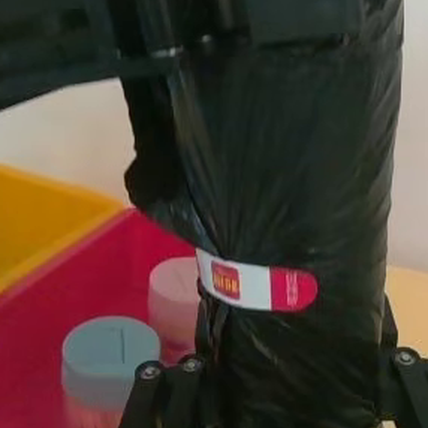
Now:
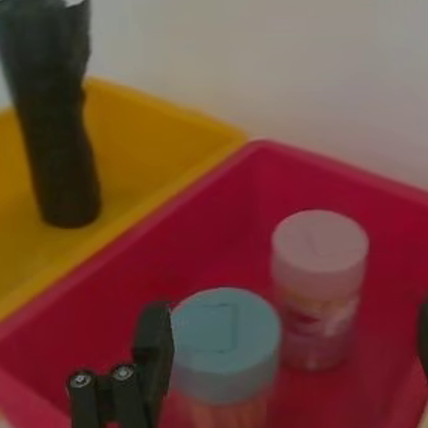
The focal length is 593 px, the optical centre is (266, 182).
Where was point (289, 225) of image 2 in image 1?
[162, 269]
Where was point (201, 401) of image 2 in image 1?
[94, 408]
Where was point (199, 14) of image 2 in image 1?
[77, 102]
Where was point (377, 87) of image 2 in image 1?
hidden
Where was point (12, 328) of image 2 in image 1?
out of view
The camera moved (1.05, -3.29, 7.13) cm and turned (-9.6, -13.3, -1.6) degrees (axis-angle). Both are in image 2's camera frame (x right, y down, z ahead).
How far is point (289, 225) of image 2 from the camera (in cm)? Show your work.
Same point in image 1: (162, 269)
Lens distortion: small
With the camera's turn undone = (162, 269) rotated by (9.6, 13.3, 1.6) degrees = (300, 167)
Shift in y = 167 - 225 = -58 px
Pixels from centre = 167 - 182 = -15 px
Depth = (focal length * move down - pixels from centre * move ahead) / shift = (593 * (-3.29) - (-15) * 7.13) / (-58) = (-1950.97 - (-106.95)) / (-58) = -1844.02 / (-58) = 31.8 cm
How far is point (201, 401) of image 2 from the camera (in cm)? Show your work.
Same point in image 1: (94, 408)
Lens distortion: small
With the camera's turn undone = (94, 408) rotated by (9.6, 13.3, 1.6) degrees = (237, 291)
Shift in y = 291 - 401 = -110 px
Pixels from centre = 291 - 182 = 109 px
Depth = (focal length * move down - pixels from centre * move ahead) / shift = (593 * (-3.29) - 109 * 7.13) / (-110) = (-1950.97 - 777.17) / (-110) = -2728.14 / (-110) = 24.8 cm
